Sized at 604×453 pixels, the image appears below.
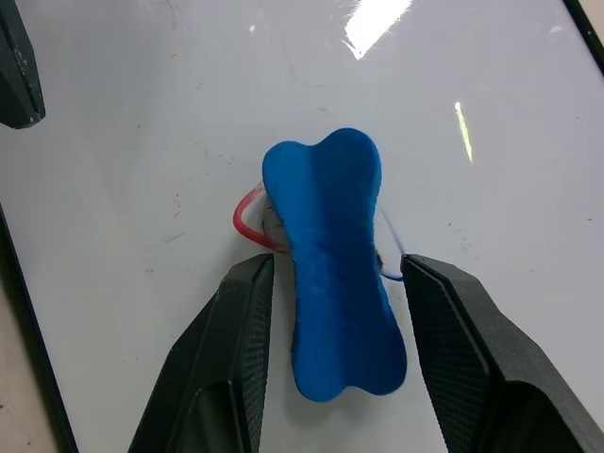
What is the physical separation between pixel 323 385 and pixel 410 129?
88 millimetres

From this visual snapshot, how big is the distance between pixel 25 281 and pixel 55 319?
0.050 feet

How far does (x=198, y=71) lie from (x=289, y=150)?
5.3 centimetres

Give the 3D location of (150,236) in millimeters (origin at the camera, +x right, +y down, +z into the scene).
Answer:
(-47, 3, 120)

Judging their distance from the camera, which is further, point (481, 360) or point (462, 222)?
point (462, 222)

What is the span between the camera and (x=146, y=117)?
0.13m

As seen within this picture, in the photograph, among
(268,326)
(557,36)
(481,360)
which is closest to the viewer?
(481,360)

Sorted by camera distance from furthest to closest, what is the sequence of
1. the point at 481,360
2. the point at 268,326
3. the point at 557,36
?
the point at 557,36
the point at 268,326
the point at 481,360

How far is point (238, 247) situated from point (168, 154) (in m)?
0.04

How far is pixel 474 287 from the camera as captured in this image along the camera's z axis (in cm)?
7.5

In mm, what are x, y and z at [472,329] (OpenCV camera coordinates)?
(31, 18, 65)

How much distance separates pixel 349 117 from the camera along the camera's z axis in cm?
13.1

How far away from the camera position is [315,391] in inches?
3.84

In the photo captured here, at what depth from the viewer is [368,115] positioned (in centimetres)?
13.1

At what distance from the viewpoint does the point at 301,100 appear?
0.13 m

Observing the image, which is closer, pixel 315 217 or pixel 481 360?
pixel 481 360

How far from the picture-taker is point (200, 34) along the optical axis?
0.14 metres

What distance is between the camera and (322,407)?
10.7 centimetres

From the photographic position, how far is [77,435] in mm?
109

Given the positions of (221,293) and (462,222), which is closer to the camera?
(221,293)

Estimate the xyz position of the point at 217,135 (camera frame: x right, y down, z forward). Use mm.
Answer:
(-27, -31, 127)

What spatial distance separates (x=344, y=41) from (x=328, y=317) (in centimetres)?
10.0
